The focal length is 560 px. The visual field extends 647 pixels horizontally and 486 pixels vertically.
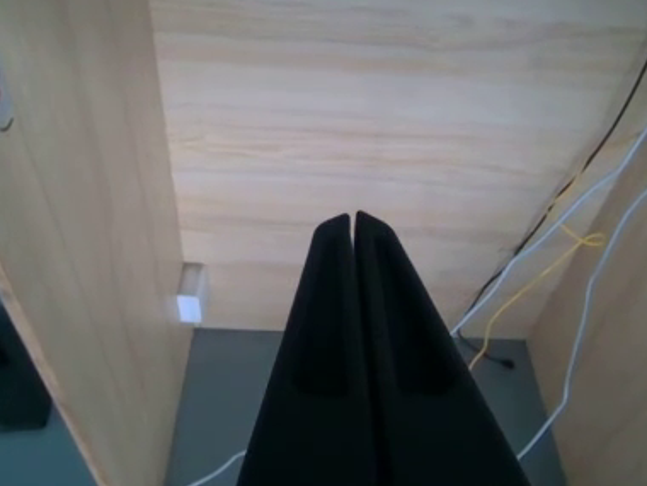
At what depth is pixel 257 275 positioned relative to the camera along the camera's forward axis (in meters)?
1.063

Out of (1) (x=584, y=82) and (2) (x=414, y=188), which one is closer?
(1) (x=584, y=82)

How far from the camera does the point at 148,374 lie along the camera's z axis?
827 mm

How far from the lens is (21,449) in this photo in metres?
0.936

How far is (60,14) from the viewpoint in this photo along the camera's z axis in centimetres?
46.6

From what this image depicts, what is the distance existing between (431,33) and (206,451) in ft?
2.564

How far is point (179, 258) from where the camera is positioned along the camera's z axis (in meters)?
0.984

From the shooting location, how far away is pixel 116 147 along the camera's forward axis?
62.4cm

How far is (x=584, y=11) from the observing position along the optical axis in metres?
0.739

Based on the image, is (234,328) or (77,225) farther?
(234,328)

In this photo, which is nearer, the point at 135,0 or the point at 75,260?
the point at 75,260

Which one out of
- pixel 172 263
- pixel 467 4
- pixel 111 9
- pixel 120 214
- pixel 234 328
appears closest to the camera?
pixel 111 9

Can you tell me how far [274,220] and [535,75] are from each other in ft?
1.501

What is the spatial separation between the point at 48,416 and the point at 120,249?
497 mm

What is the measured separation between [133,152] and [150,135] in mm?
73

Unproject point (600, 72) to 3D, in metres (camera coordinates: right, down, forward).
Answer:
(0.384, -0.236, 0.797)

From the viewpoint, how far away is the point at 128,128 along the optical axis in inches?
26.02

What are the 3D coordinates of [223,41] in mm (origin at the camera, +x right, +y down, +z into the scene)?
(-131, -263, 749)

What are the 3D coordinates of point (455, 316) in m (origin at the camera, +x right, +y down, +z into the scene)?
(0.273, 0.153, 1.175)

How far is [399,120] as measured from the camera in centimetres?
84.1

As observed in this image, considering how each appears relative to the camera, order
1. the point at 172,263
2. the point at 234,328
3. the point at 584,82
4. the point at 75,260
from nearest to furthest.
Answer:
the point at 75,260 → the point at 584,82 → the point at 172,263 → the point at 234,328

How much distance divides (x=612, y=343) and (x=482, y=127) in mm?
398

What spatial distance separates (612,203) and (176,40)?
0.712 meters
